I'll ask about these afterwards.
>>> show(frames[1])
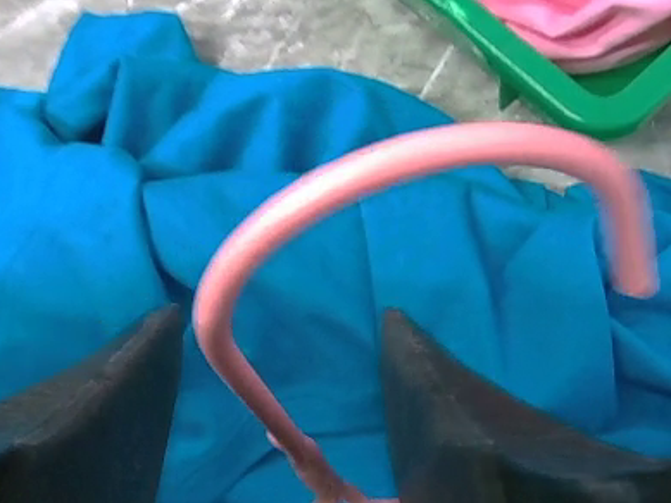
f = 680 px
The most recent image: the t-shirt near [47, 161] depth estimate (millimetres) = 255
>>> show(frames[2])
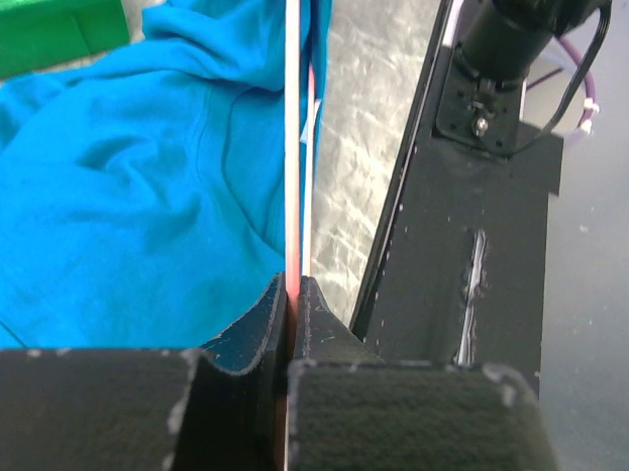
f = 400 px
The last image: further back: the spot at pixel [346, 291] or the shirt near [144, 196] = spot at pixel [346, 291]
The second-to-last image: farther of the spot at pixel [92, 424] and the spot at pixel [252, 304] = spot at pixel [252, 304]
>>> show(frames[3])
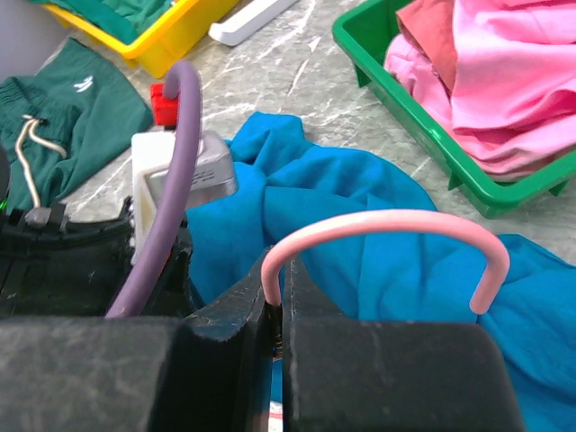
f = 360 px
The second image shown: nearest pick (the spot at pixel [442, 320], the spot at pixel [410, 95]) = spot at pixel [442, 320]
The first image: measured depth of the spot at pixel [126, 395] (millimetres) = 102
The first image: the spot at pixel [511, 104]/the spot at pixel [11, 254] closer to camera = spot at pixel [11, 254]
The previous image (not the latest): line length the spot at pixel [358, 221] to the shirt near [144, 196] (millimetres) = 146
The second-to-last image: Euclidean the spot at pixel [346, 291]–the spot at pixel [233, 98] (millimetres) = 149
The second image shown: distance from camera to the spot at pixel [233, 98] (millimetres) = 262
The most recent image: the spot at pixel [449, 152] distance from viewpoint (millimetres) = 252
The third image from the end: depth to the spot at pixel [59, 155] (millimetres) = 254
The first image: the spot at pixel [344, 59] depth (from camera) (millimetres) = 320
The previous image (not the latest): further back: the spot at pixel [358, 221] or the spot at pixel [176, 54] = spot at pixel [358, 221]
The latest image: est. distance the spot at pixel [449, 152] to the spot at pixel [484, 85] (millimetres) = 70
